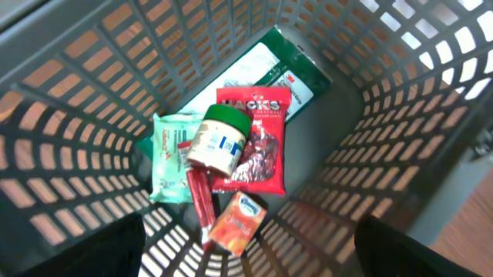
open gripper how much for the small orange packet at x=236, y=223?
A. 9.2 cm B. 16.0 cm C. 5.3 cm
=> C. 5.3 cm
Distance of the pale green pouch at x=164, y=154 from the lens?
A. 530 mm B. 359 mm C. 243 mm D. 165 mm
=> B. 359 mm
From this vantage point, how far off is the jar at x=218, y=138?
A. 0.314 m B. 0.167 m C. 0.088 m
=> A. 0.314 m
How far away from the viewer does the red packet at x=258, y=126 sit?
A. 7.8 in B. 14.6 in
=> B. 14.6 in
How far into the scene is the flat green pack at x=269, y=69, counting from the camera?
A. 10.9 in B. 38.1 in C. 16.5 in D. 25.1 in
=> C. 16.5 in
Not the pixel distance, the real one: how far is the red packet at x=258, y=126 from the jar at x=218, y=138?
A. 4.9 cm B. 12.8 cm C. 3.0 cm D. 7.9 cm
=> D. 7.9 cm
